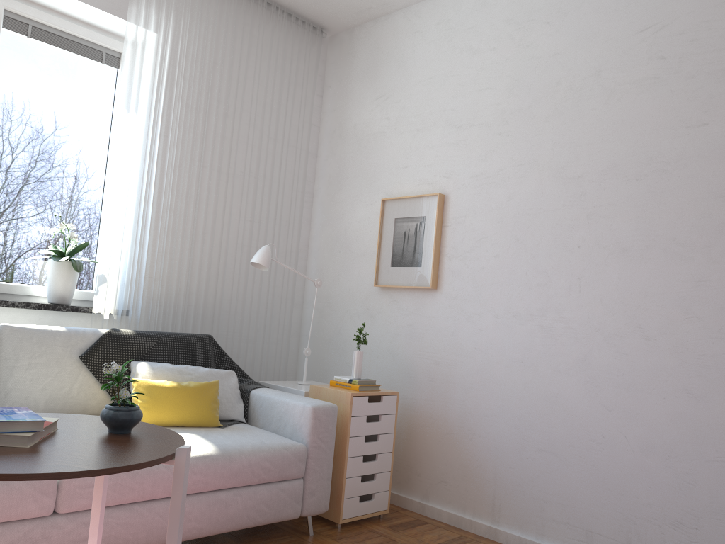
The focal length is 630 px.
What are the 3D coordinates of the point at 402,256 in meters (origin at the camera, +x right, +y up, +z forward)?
(0.23, 0.15, 3.57)

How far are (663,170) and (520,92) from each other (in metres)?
0.86

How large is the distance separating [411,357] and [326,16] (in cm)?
224

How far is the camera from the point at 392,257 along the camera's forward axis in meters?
3.62

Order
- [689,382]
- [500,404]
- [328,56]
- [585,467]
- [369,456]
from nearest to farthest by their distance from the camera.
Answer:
[689,382] < [585,467] < [500,404] < [369,456] < [328,56]

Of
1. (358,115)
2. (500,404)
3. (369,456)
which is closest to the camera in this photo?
(500,404)

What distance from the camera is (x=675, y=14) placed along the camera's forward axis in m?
2.68

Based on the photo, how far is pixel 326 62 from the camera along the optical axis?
430cm

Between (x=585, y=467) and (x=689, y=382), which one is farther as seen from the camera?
(x=585, y=467)

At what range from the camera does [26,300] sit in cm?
319

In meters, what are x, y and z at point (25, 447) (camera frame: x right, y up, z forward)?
(-0.68, -0.33, 1.26)

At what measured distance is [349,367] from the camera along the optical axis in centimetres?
383

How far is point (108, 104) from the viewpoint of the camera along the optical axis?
11.5 ft

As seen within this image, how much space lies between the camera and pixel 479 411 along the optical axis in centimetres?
315

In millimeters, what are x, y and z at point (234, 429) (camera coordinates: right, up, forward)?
(-564, -647, 2772)

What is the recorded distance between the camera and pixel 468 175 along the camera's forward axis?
3359mm

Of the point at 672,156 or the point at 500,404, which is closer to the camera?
the point at 672,156

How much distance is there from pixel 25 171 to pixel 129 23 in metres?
0.93

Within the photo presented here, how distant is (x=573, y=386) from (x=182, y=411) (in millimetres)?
1728

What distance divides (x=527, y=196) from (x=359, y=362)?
46.2 inches

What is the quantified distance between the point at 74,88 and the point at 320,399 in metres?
2.11

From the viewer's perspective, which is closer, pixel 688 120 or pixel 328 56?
pixel 688 120

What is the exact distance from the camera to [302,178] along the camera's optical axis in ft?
13.3
